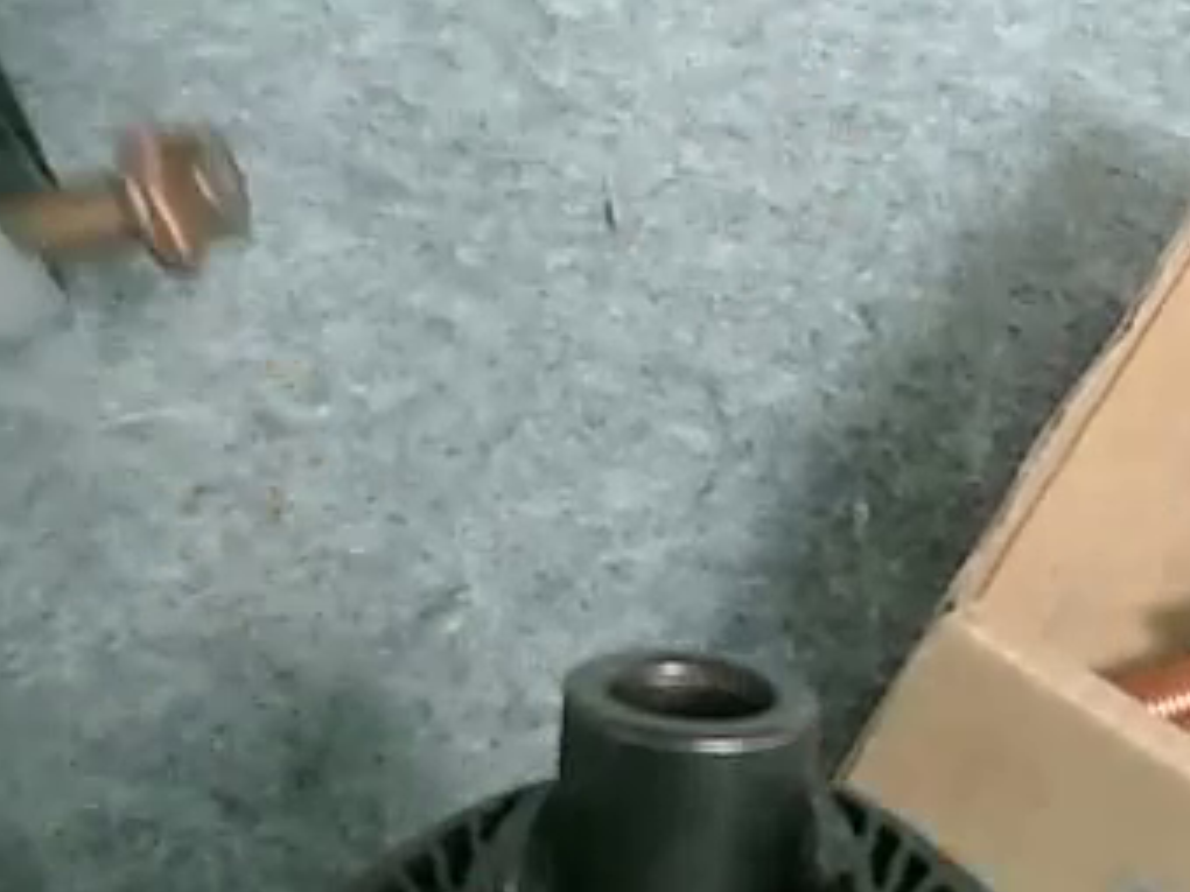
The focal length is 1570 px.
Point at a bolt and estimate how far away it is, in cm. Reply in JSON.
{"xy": [173, 197], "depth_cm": 19.0}
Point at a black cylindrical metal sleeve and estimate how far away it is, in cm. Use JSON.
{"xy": [670, 858], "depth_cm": 11.0}
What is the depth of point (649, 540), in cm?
22.5
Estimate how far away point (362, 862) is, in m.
0.188
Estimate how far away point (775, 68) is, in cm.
29.6
